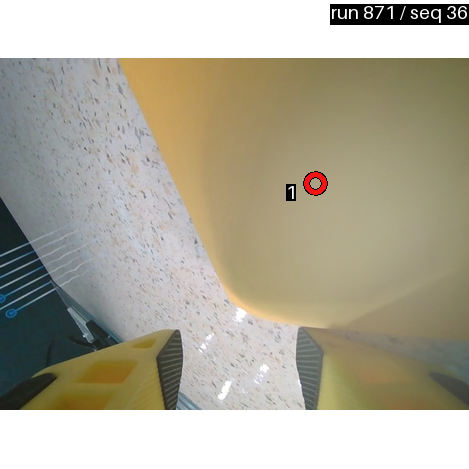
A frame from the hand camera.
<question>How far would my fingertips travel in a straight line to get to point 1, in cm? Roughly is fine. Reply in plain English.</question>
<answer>The distance separating point 1 from the fingertips is 6 centimetres.</answer>
